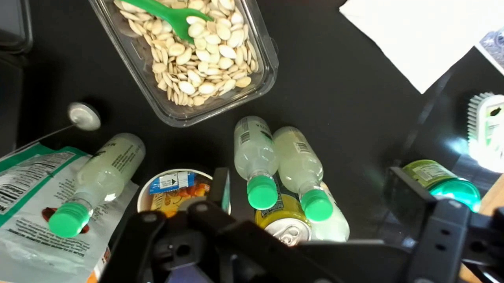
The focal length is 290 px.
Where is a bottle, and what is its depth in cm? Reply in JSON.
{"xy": [104, 175], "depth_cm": 29.7}
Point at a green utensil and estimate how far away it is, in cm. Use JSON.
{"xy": [174, 16], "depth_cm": 29.2}
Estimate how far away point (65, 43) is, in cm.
34.5
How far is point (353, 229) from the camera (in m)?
0.484
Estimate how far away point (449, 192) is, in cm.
37.8
